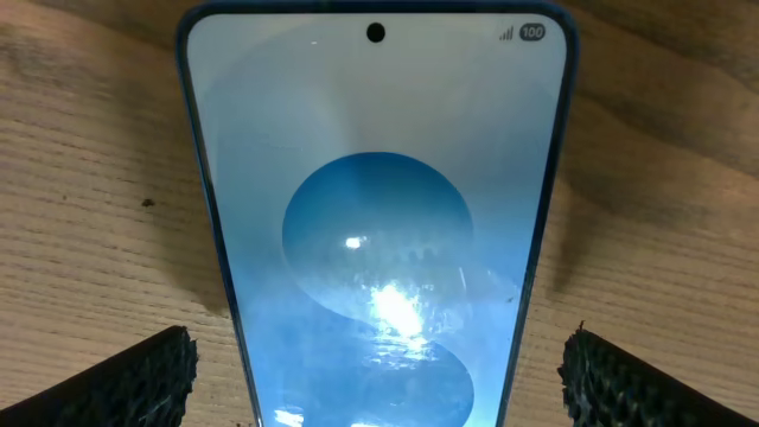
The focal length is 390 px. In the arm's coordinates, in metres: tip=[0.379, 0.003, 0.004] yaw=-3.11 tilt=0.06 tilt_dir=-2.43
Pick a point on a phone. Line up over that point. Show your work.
Phone: pixel (374, 239)
Going straight down, the gripper lands at: (377, 332)
Offset right in the picture ≈ -0.001 m
Offset up in the picture ≈ 0.028 m
Picture right, in the arm's axes = (cos(yaw), sin(yaw)) = (cos(-3.11), sin(-3.11)) = (-1.000, -0.032)
Picture up, in the arm's axes = (-sin(yaw), cos(yaw)) = (0.032, -1.000)
Move = offset right × picture right + offset up × picture up = -0.001 × (-1.000, -0.032) + 0.028 × (0.032, -1.000) = (0.002, -0.028) m
Target = tip + move = (0.379, 0.003) + (0.002, -0.028) = (0.381, -0.025) m
Length of the move = √(0.002² + (-0.028)²) = 0.028 m
Already lined up (within 0.02 m)? 0.028 ≥ 0.02, so no
